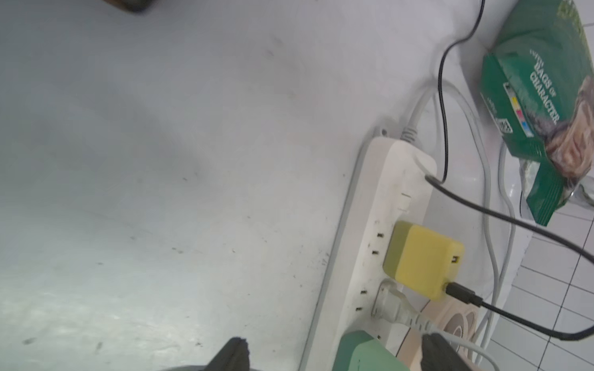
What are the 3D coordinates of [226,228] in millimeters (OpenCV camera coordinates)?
(-39, 23, 155)

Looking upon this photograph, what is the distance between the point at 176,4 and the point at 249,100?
1.87 inches

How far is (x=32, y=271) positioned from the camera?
11.3 cm

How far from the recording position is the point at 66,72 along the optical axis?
106mm

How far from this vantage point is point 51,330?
0.12 metres

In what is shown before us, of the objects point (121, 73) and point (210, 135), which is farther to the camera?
point (210, 135)

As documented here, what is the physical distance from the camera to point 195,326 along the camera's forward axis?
15.7 cm

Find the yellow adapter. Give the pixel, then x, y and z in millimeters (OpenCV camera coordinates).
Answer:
(422,262), at (92, 53, 187)

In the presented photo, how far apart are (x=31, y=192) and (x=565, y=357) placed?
82.6 cm

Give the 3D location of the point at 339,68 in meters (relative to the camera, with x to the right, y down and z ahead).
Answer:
(0.029, -0.072, 0.176)

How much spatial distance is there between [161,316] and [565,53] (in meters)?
0.37

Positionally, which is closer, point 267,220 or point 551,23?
point 267,220

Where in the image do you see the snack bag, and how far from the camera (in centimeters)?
(543, 90), 21.6 centimeters

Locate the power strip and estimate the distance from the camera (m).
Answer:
[385, 202], 0.198 m

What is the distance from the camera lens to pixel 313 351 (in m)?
0.21

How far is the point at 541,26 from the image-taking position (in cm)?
23.7

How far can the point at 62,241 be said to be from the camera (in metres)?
0.12

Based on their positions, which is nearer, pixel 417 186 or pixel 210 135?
pixel 210 135

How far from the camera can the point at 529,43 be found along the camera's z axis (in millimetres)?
222

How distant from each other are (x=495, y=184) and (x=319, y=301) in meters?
0.37
